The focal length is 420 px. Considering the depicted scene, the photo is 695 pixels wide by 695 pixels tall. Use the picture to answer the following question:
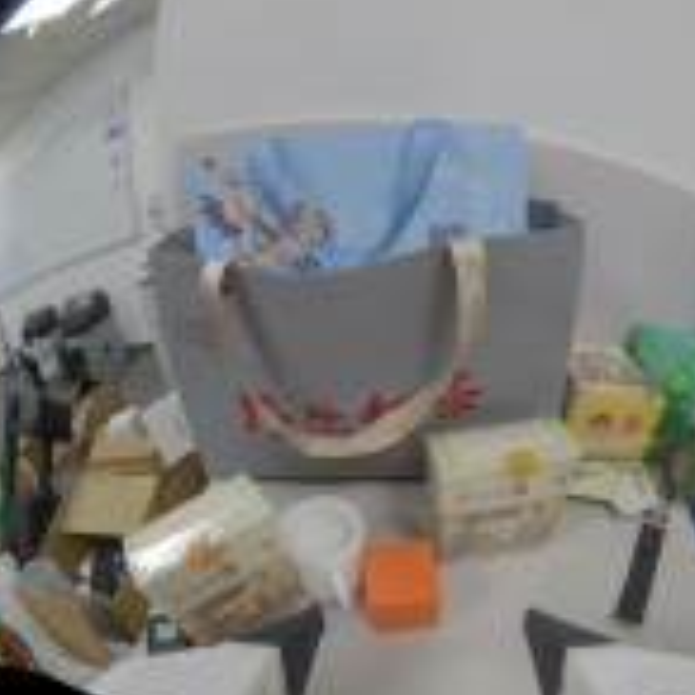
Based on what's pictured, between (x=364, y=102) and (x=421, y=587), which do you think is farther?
(x=364, y=102)

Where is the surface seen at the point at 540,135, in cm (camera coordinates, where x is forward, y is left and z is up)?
(32.0, -16.5, 20.7)

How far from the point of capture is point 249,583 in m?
0.24

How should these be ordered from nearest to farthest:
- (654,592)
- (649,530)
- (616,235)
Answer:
1. (654,592)
2. (649,530)
3. (616,235)

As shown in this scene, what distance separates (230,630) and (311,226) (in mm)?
314

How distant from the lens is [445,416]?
11.95 inches

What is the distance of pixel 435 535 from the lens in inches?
11.19

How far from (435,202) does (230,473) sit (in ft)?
1.05

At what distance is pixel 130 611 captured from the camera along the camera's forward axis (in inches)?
35.63

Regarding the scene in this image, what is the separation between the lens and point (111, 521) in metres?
1.14

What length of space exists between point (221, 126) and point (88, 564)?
1489 mm

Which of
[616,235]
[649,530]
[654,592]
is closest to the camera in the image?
[654,592]

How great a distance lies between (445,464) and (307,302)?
13.0 cm

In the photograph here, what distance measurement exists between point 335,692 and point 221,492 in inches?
6.27

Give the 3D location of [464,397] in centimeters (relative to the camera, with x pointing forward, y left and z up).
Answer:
(29.4, -8.5, -3.6)

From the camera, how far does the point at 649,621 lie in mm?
199

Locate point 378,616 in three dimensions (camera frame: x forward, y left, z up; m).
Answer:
(0.234, -0.015, -0.177)

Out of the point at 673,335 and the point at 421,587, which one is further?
the point at 673,335

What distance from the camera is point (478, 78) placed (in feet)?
1.00

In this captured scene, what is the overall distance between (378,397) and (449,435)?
57 millimetres

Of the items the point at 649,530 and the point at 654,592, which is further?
the point at 649,530

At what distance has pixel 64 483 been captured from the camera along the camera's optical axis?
1320mm

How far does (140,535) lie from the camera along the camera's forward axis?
21.9 centimetres
